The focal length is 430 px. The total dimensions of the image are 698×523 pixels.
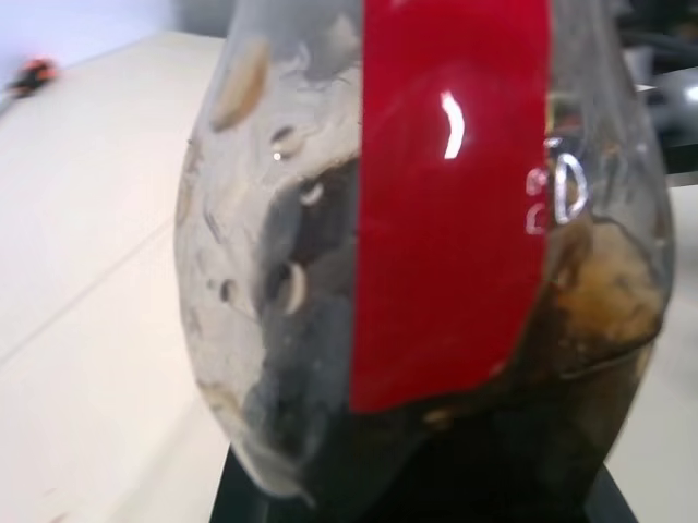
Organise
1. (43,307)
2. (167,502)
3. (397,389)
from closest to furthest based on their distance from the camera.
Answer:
(397,389) < (167,502) < (43,307)

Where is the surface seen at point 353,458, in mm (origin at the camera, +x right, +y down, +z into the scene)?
(1, 31, 68)

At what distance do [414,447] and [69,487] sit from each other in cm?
19.3

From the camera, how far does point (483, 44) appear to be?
0.314 feet

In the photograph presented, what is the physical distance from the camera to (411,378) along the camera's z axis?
9.5 centimetres

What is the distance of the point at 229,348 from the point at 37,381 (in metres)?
0.153

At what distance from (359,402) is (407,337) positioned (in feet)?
0.092

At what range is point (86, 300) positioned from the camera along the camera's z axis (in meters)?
0.273

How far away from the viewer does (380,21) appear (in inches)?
3.22

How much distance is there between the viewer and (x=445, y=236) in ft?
0.312

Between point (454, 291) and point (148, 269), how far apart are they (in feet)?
0.830

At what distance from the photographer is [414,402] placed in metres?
0.070

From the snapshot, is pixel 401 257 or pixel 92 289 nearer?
pixel 401 257

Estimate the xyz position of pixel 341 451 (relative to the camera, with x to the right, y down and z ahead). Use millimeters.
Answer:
(-1, 30, 69)

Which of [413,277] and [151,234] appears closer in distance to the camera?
[413,277]

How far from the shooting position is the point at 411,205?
0.311 feet

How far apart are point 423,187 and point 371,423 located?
0.051 metres

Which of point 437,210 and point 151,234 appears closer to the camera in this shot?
point 437,210

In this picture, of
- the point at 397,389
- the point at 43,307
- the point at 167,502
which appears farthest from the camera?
the point at 43,307

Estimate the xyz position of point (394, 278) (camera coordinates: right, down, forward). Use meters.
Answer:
(0.010, 0.003, 0.096)

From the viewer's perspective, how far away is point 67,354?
0.241 meters

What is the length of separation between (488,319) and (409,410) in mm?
39

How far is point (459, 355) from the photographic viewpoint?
3.81 inches
